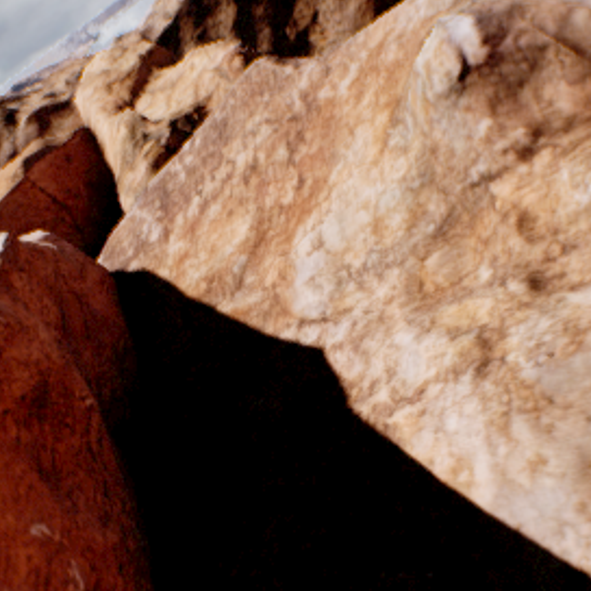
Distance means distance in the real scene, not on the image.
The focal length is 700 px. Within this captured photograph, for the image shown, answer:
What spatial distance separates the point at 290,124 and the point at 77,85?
40404mm

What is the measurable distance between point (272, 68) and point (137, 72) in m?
18.9

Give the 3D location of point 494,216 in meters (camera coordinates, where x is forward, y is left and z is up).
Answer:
(15.79, -4.18, 1.57)

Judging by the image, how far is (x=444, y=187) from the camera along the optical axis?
1679cm

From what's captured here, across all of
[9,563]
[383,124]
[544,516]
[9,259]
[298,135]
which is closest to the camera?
[9,563]

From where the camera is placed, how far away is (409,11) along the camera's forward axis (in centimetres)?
2074

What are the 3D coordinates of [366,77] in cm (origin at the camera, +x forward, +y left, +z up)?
(2096, -185, 594)

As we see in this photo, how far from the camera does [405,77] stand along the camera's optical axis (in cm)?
1958

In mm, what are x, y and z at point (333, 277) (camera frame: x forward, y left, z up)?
(18418, -899, 362)

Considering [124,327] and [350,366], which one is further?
[124,327]

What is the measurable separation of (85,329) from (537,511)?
13.5 meters

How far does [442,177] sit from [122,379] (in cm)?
1077

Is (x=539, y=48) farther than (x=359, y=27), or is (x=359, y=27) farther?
(x=359, y=27)

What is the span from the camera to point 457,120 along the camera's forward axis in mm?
16639

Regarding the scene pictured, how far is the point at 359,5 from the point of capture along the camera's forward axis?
151 ft

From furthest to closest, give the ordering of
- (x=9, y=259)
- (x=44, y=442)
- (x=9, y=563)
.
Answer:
(x=9, y=259) → (x=44, y=442) → (x=9, y=563)

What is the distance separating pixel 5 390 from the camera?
34.6 ft

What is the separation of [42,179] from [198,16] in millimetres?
19316

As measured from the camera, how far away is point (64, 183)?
1387 inches

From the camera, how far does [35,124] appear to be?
50.0 meters

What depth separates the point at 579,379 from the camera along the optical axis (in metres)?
11.6

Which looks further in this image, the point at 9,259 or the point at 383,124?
the point at 383,124

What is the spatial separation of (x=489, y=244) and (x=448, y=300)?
1.45 metres
